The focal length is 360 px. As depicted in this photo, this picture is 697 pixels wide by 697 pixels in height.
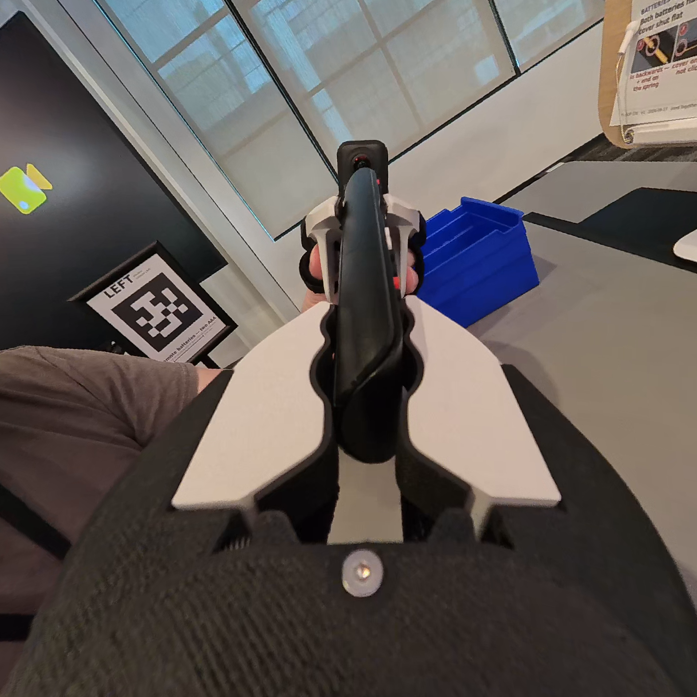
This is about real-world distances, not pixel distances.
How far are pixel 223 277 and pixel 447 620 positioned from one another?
295.9cm

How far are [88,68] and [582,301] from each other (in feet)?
9.950

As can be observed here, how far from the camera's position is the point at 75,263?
145.1 cm

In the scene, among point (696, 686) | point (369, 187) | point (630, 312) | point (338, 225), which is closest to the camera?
point (696, 686)

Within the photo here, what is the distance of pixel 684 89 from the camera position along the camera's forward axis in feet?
0.809

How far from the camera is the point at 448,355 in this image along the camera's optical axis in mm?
98

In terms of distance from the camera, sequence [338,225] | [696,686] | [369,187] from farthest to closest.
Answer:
1. [338,225]
2. [369,187]
3. [696,686]

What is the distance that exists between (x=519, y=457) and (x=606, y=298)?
0.386 meters

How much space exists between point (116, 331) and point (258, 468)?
1019 mm

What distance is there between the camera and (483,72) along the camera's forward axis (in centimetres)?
245.4

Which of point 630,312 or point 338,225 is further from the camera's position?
point 630,312

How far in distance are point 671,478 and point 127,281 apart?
1.063 meters

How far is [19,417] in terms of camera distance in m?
0.381

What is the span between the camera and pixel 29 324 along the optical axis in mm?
1529

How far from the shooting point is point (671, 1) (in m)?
0.241

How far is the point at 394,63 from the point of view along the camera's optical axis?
7.920 feet

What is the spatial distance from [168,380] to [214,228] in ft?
7.765

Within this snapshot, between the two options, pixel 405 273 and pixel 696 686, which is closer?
pixel 696 686

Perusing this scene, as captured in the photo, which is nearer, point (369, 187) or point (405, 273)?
point (369, 187)

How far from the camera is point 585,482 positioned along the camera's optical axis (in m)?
0.066

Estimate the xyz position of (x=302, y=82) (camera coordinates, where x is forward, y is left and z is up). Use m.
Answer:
(2.460, 0.323, 1.928)

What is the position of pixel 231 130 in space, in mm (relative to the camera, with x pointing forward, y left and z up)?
(2584, 855, 1627)

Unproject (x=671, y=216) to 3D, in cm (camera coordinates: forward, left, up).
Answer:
(39.3, -38.7, 15.9)
